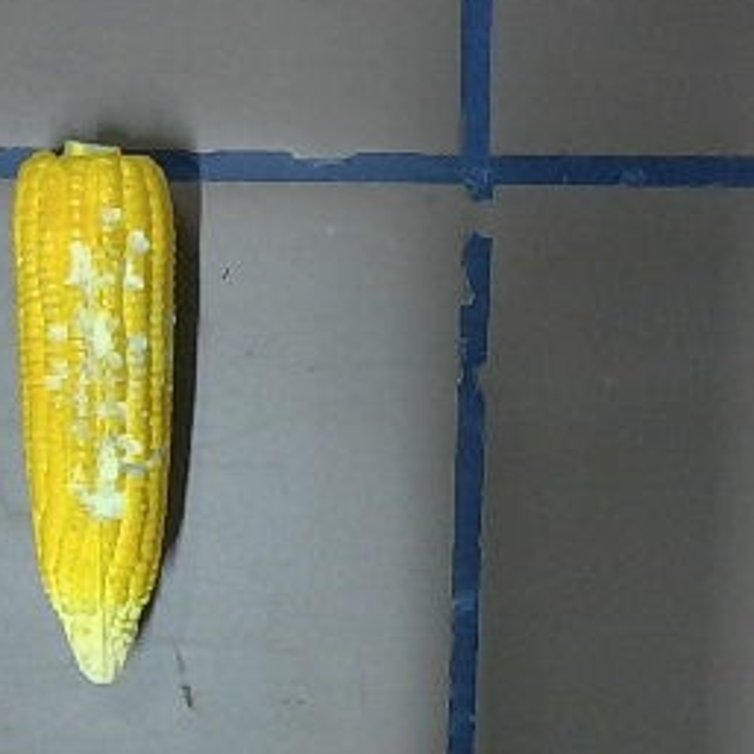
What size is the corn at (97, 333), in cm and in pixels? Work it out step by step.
True size ≈ 18.4 cm
Edge pixels: (89, 147), (113, 677)
Apparent size = √((113 - 89)² + (677 - 147)²) = 531 px
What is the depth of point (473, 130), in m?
0.46
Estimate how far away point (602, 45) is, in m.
0.46
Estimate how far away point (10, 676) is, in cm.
51.4
